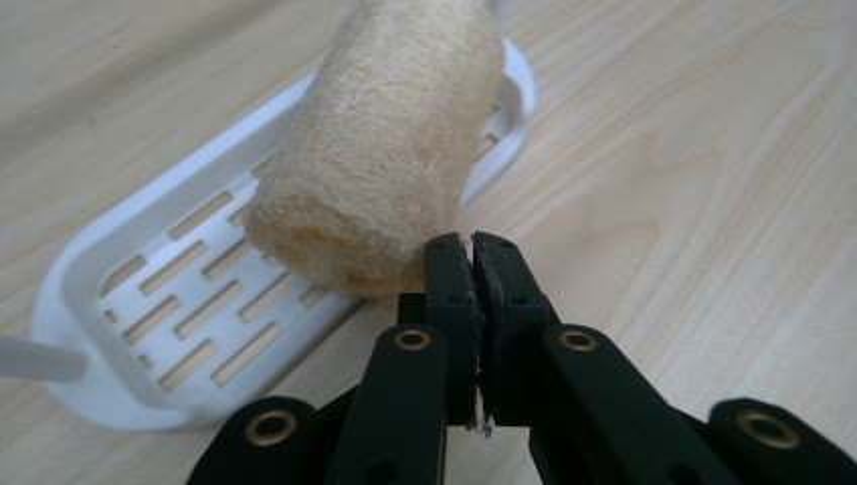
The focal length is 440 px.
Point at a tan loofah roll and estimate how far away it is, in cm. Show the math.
Pixel: (378, 152)
Endpoints: (308, 94), (468, 177)
Apparent span = √((468 − 308)² + (177 − 94)²) = 180 px
Physical span ≈ 4.6 cm
Depth = focal length × physical span ÷ apparent span = 440 × 4.6 ÷ 180 = 11.2 cm
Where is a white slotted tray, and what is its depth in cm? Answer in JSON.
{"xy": [191, 294], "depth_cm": 13.0}
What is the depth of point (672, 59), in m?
0.176
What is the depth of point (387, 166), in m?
0.106
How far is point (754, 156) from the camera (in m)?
0.160
